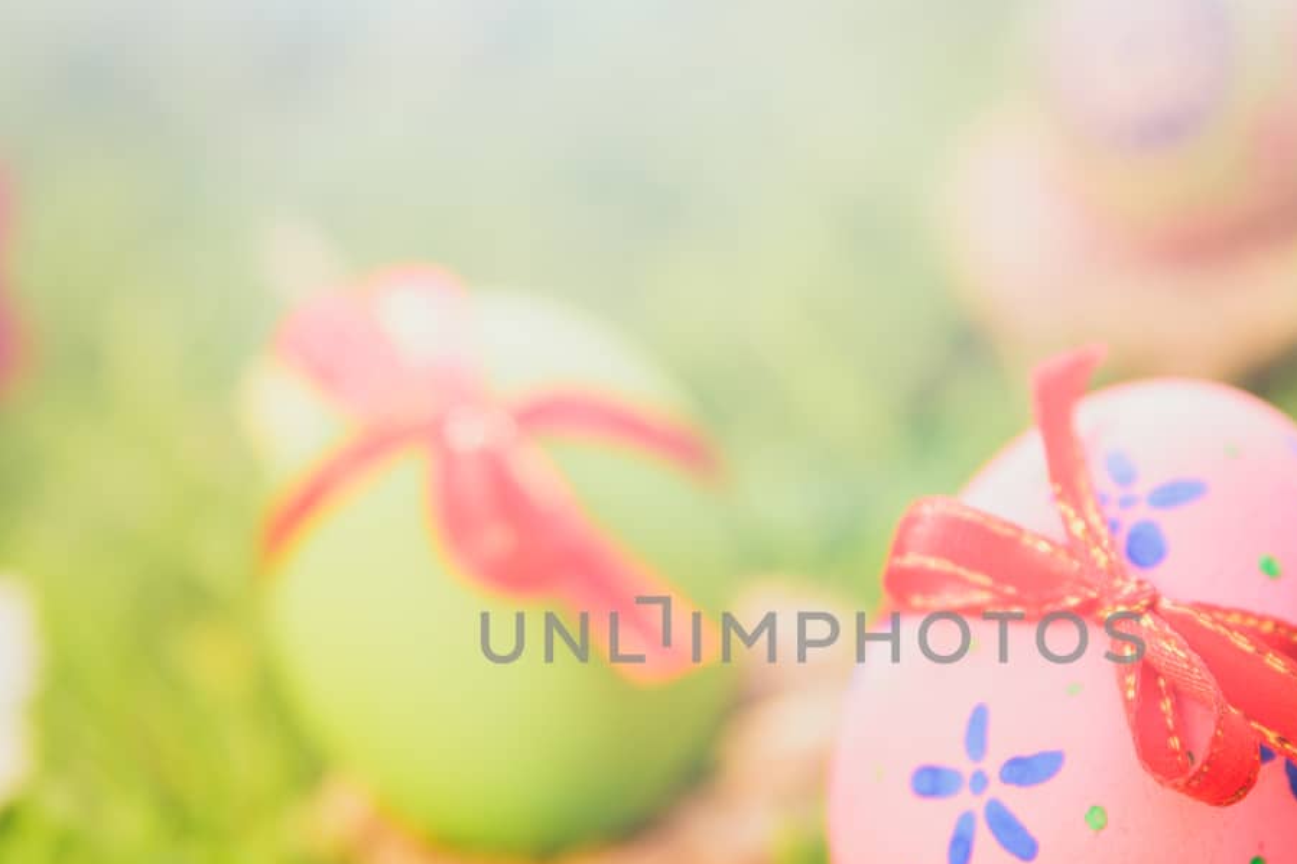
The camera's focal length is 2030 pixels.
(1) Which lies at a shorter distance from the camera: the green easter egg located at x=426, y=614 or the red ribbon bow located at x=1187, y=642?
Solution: The red ribbon bow.
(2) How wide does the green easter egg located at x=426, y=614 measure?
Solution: Approx. 0.050 m.
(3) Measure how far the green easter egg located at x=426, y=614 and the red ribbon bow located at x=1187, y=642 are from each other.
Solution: Approx. 0.088 m.
